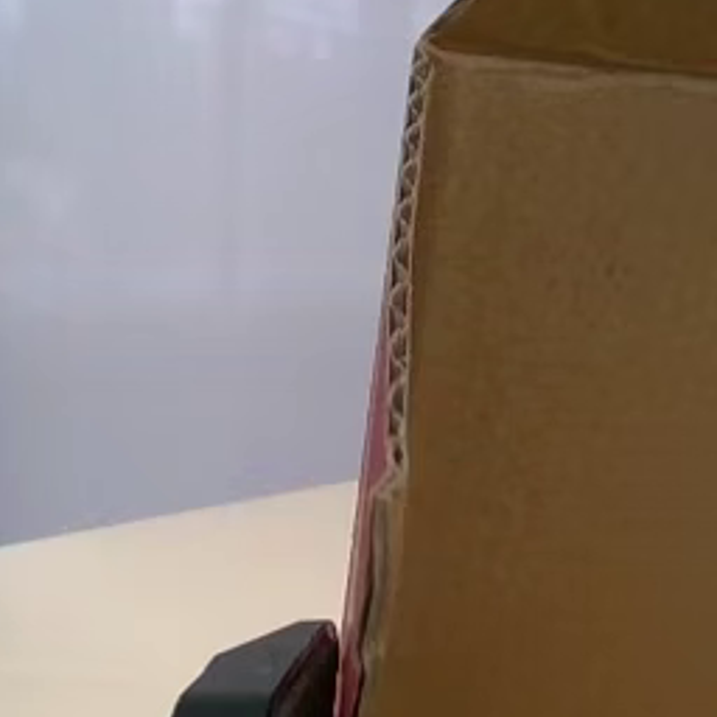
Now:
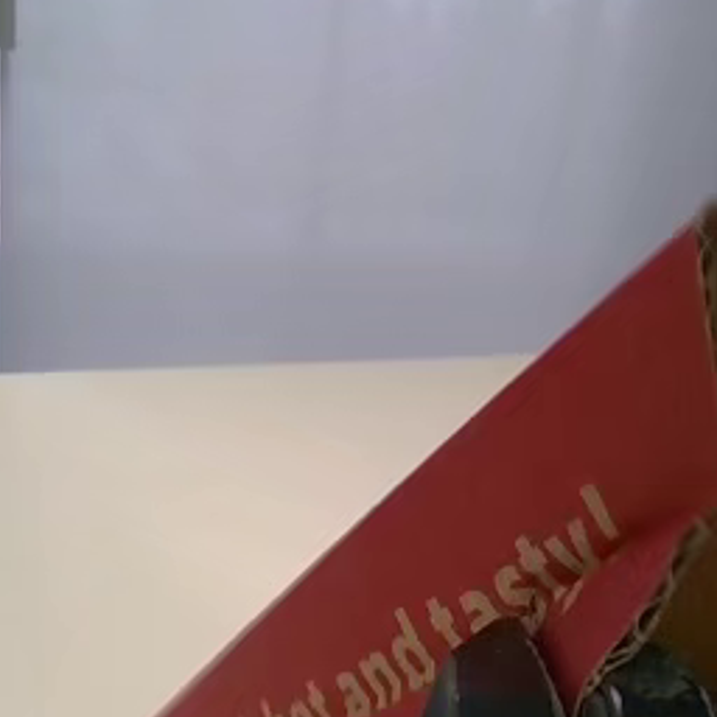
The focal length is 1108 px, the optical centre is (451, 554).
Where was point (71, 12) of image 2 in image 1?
[9, 126]
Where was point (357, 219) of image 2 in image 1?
[334, 314]
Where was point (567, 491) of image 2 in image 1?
moved
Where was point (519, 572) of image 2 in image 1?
moved
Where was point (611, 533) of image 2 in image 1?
moved
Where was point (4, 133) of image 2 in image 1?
out of view
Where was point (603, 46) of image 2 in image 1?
hidden
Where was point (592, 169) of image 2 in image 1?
hidden
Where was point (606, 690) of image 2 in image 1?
on the gripper
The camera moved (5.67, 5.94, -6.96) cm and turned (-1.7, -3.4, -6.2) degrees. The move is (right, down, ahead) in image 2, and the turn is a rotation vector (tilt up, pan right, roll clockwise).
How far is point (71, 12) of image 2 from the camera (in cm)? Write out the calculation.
Match in image 1: (9, 126)
Lens distortion: small
Without the rotation = (9, 126) rotated by (1.7, 3.4, 6.2) degrees = (128, 55)
Parallax in x = 128 - 71 = 57 px
Pixels from centre = 128 - 451 = -323 px
Depth = (focal length · move right - pixels from centre · move ahead) / parallax = (1108 · 5.67 - (-323) · (-6.96)) / 57 = (6282.36 - 2248.08) / 57 = 4034.28 / 57 = 70.8 cm
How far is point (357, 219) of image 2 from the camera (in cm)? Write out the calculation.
Match in image 1: (334, 314)
Lens distortion: small
Without the rotation = (334, 314) rotated by (1.7, 3.4, 6.2) degrees = (428, 273)
Parallax in x = 428 - 357 = 71 px
Pixels from centre = 428 - 451 = -23 px
Depth = (focal length · move right - pixels from centre · move ahead) / parallax = (1108 · 5.67 - (-23) · (-6.96)) / 71 = (6282.36 - 160.08) / 71 = 6122.28 / 71 = 86.2 cm
